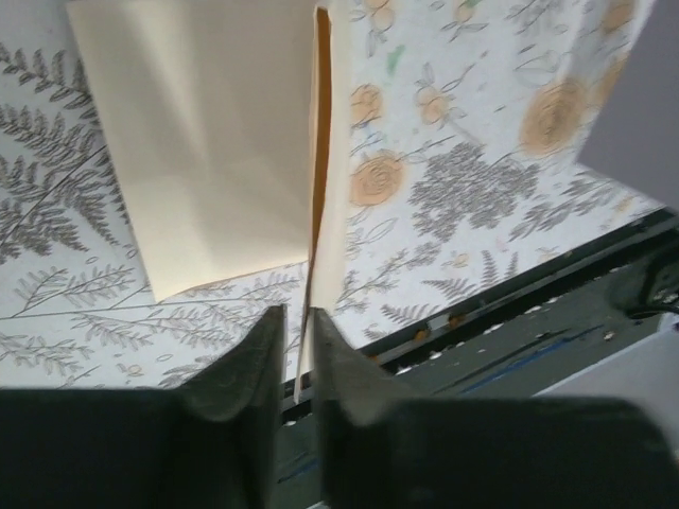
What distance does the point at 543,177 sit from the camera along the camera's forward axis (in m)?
0.278

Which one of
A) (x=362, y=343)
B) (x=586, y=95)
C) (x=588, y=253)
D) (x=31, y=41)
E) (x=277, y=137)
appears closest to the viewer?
(x=31, y=41)

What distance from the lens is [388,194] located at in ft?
0.781

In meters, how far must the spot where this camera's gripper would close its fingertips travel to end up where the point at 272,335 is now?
0.036

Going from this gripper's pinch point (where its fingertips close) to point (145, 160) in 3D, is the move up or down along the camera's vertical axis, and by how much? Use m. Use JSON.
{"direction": "up", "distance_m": 0.058}

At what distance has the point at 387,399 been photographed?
0.075m

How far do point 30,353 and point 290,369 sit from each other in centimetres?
14.2

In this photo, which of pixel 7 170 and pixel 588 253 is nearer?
pixel 7 170

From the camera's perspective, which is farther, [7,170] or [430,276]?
[430,276]

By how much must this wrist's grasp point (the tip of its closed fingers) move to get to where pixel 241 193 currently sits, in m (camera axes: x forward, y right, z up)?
(0.055, -0.030, 0.048)

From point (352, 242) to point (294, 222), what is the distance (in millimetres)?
38

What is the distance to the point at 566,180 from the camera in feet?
0.942

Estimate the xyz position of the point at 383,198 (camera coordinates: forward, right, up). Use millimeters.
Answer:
(238, 22, 28)

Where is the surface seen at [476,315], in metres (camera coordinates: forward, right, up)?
(0.332, 0.097, -0.044)

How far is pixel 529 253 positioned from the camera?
314mm

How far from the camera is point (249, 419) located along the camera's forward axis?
0.063 m

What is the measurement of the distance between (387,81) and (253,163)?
0.070m

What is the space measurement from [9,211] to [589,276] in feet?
1.222

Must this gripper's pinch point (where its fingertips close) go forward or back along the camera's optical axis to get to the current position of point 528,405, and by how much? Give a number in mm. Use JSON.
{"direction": "back", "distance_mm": 114}

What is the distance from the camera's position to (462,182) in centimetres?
25.4

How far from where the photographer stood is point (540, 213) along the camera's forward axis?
0.295m

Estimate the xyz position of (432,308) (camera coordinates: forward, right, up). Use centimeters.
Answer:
(30.4, 6.0, -3.5)

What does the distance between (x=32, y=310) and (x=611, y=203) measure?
34.8cm

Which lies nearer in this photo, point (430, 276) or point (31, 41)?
point (31, 41)

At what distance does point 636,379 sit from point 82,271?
0.546 m

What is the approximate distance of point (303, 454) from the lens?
1.113 ft

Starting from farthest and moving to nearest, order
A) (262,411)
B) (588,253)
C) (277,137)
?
(588,253) > (277,137) > (262,411)
